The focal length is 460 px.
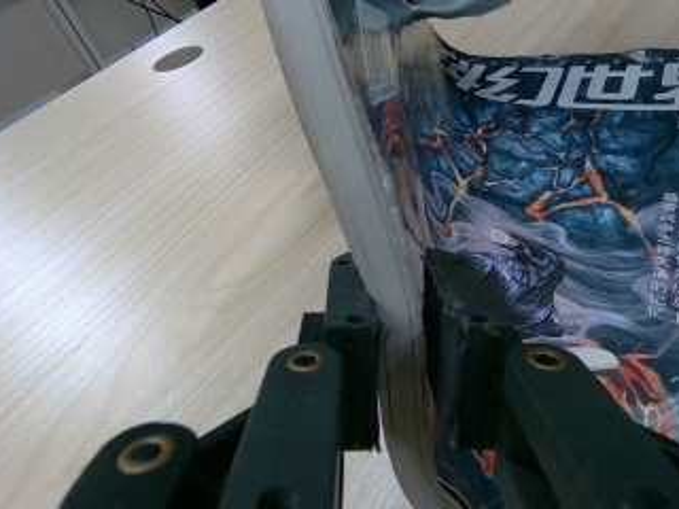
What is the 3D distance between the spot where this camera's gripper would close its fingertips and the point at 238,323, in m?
0.105

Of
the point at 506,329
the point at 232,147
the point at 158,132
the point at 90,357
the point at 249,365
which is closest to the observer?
the point at 506,329

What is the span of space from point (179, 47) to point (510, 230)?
401 millimetres

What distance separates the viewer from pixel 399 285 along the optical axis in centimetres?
8.6

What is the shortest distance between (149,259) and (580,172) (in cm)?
21.3

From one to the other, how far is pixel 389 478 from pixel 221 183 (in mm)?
192

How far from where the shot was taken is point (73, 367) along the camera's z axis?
202 millimetres

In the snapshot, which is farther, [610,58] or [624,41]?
[624,41]

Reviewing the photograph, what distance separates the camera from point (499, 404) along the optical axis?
7.4 cm

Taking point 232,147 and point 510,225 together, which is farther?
point 232,147

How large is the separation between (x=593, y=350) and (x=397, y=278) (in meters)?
0.098

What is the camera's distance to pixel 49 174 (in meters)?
0.331

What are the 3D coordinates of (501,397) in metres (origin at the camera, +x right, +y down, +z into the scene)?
(0.026, 0.023, 0.073)

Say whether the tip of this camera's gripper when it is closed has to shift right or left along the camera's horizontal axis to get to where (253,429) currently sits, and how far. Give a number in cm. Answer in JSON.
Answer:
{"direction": "left", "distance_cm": 2.6}

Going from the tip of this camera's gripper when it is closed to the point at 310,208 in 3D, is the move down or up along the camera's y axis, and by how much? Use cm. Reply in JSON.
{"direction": "up", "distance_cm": 3.0}

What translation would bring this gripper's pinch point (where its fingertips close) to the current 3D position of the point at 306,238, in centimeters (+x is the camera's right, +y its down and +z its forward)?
(-3.1, -1.4, 11.1)

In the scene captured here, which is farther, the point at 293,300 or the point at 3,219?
the point at 3,219

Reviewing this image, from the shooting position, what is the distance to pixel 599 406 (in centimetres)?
5.9

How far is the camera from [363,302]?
0.085m

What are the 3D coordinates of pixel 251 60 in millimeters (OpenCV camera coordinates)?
(-75, -165, 392)

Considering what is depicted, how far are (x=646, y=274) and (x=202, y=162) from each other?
0.248 m

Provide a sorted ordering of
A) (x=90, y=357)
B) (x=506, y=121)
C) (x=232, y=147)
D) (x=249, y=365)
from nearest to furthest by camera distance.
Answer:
1. (x=249, y=365)
2. (x=90, y=357)
3. (x=506, y=121)
4. (x=232, y=147)

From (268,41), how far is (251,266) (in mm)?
279

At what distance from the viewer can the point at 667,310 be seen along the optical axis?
0.496 feet

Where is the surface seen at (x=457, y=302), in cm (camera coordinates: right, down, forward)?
(2.1, 0.8, 8.0)

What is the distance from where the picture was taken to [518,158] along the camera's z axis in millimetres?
216

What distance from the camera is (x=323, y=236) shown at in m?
0.221
